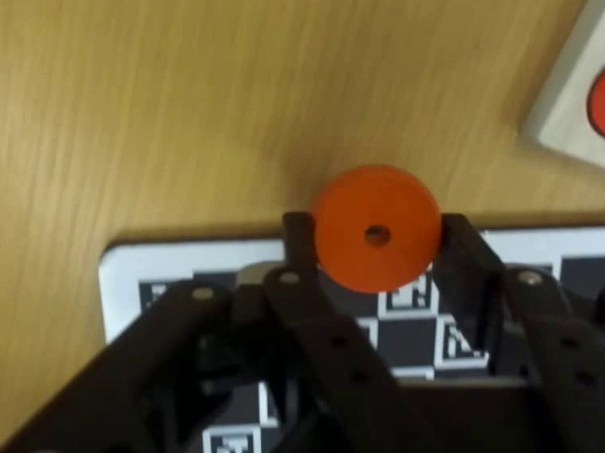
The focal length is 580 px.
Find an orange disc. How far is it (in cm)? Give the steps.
Pixel: (375, 206)
Edge pixels: (374, 165), (381, 291)
Apparent size = sqrt((381 - 374)^2 + (291 - 165)^2) = 126 px
Actual size ≈ 3.5 cm
Depth = focal length * actual size / apparent size = 580 * 3.5 / 126 = 16.1 cm
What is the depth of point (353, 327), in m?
0.101
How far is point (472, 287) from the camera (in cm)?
13.9
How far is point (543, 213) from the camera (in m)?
0.192
